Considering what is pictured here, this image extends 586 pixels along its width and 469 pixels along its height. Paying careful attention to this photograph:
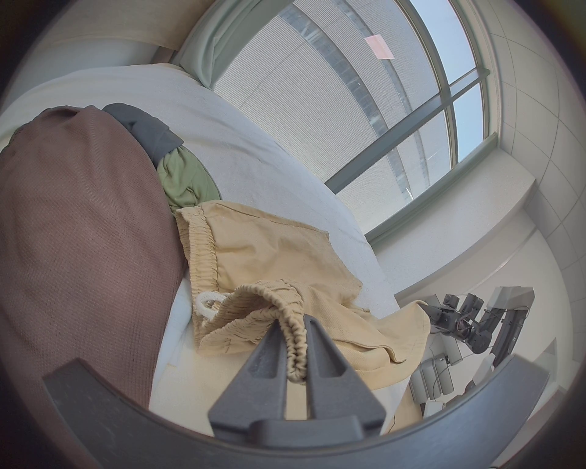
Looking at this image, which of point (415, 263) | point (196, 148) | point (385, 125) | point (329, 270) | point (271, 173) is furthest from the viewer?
point (415, 263)

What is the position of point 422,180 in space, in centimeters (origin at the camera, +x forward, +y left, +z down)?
(153.2, -158.6, -66.2)

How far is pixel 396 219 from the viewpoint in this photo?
1766mm

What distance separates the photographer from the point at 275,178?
519 millimetres

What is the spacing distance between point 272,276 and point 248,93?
1.16m

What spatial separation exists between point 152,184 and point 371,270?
962mm

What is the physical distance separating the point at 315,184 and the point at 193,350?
1.04m

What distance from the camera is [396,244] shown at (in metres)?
1.84

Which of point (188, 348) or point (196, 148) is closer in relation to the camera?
point (188, 348)

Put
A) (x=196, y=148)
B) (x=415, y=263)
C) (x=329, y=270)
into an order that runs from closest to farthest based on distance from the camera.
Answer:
(x=196, y=148), (x=329, y=270), (x=415, y=263)

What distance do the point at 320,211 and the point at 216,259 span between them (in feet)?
1.96

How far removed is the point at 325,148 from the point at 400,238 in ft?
4.89

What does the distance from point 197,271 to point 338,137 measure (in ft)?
4.62

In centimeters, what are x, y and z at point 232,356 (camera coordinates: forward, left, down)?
(12.6, 6.0, 12.0)

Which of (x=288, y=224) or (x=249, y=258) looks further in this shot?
(x=288, y=224)

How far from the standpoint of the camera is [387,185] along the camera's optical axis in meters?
1.53

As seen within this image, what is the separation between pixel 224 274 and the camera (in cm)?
15.9

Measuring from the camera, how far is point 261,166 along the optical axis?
1.600 ft

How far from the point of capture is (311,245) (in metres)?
0.38

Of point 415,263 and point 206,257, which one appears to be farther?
point 415,263

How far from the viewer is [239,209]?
0.26m

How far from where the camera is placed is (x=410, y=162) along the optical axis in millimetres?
1337

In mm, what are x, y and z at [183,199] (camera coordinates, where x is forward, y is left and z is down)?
(179, 143, -46)
